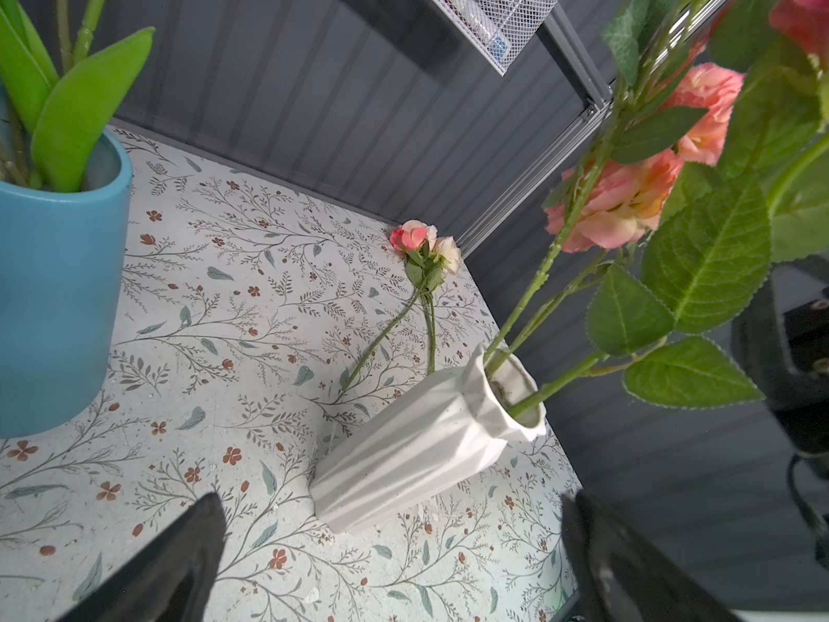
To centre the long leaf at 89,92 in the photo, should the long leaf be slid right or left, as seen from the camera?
right
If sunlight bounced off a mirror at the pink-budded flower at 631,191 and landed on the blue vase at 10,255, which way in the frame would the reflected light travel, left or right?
left
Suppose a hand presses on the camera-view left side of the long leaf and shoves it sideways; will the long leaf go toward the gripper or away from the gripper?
toward the gripper
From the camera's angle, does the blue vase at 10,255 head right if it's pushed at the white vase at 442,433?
yes
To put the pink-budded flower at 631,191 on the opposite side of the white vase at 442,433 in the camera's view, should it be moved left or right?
left
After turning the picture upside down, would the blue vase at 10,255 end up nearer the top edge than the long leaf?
yes
